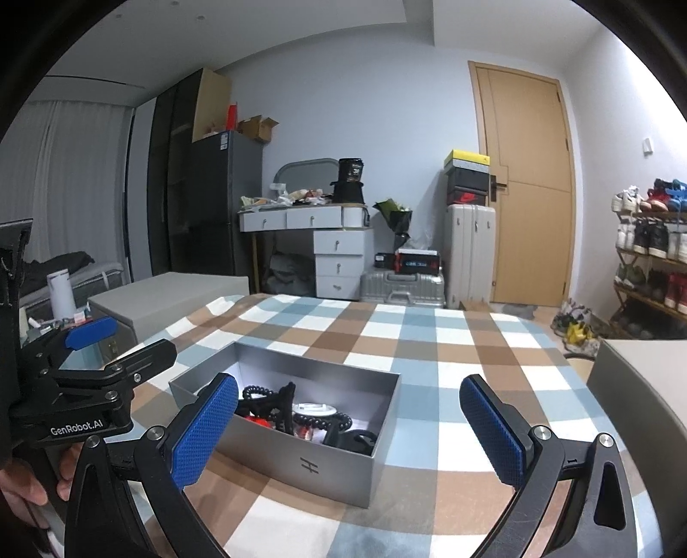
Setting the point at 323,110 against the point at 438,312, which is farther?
the point at 323,110

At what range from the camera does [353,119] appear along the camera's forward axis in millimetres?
1841

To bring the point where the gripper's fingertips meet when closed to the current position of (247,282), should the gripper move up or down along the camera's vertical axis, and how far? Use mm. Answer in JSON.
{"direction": "up", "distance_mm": 80}

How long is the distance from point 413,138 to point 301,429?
7.087 feet

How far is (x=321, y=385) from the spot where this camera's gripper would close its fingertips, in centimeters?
12.7

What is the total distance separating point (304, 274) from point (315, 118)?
1383mm

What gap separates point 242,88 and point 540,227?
3.134 m

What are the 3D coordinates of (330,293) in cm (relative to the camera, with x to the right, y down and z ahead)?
(-14.0, -3.4, 182.3)

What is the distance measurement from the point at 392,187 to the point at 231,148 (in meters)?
1.321

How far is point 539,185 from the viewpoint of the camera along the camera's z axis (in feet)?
5.285

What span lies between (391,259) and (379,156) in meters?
0.962

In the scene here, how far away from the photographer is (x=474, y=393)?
90 mm

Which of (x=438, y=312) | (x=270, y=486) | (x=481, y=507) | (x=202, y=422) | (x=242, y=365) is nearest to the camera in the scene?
(x=202, y=422)

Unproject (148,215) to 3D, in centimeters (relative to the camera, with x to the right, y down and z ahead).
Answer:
(-216.3, -89.0, 212.3)

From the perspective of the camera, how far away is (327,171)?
1966 mm

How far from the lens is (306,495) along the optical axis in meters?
0.156

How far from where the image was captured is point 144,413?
0.211 m

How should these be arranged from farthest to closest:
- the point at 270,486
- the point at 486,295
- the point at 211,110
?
the point at 211,110, the point at 486,295, the point at 270,486

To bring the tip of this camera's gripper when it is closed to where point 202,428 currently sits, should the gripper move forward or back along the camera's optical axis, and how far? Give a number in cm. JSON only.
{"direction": "back", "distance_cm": 5.8}

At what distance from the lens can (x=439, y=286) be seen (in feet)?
4.490

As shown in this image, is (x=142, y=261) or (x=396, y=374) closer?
(x=396, y=374)

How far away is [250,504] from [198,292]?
50.4 cm

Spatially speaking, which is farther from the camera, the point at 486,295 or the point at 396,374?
the point at 486,295

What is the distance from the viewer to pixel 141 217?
7.052 feet

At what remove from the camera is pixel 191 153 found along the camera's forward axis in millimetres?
1758

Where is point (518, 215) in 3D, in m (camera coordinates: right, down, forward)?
(1.345, -0.666, 1.742)

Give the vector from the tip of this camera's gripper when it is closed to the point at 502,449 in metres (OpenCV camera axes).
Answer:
(0.048, 0.012, -0.065)
